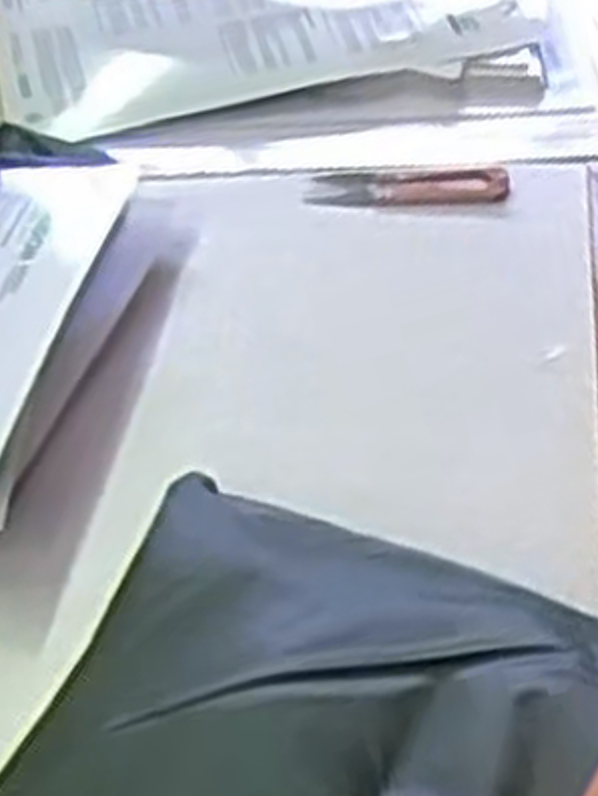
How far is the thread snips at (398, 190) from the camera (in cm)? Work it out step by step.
Opposite edges: (310, 187), (511, 187)
Actual span ≈ 10.2 cm
Span in pixels = 511 − 310 = 201 px
Focal length ≈ 1460 px
Distance = focal length × actual span ÷ span in pixels = 1460 × 10.2 ÷ 201 = 74.1 cm
